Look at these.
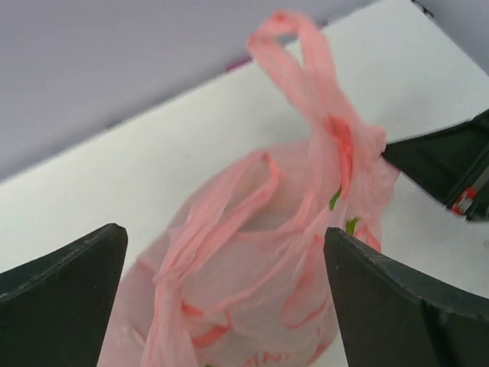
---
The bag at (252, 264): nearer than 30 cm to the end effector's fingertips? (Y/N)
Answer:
Y.
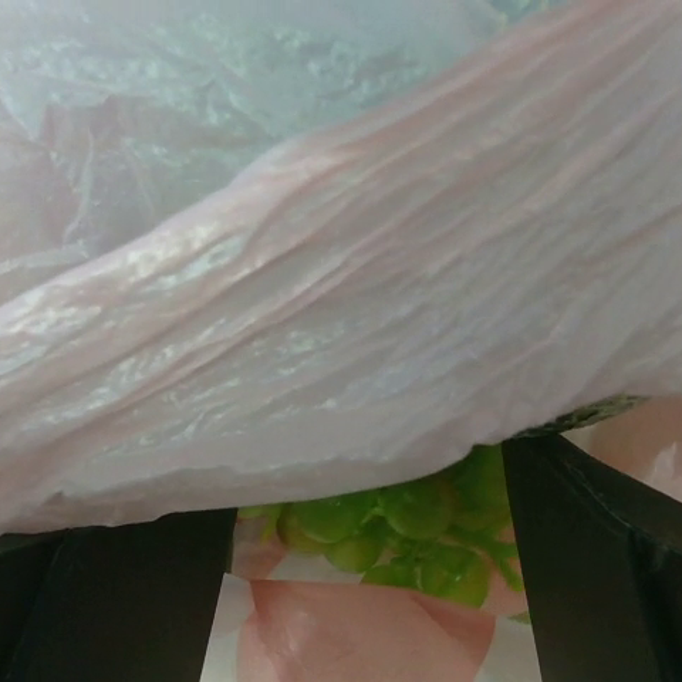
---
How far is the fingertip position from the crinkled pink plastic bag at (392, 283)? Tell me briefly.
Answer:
Close to 7.0 cm.
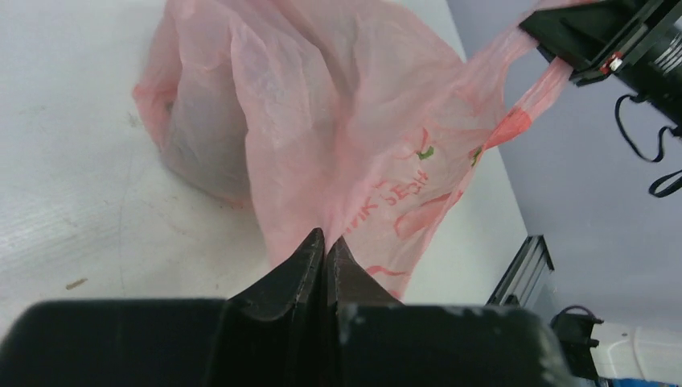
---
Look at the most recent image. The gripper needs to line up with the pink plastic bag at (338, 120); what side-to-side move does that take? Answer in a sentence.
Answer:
It comes to 0.3 cm to the right.
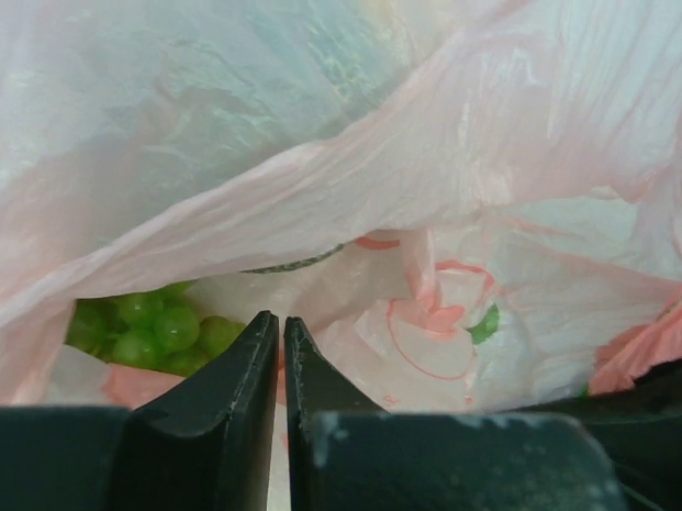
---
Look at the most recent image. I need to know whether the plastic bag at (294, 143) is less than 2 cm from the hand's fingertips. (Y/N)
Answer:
N.
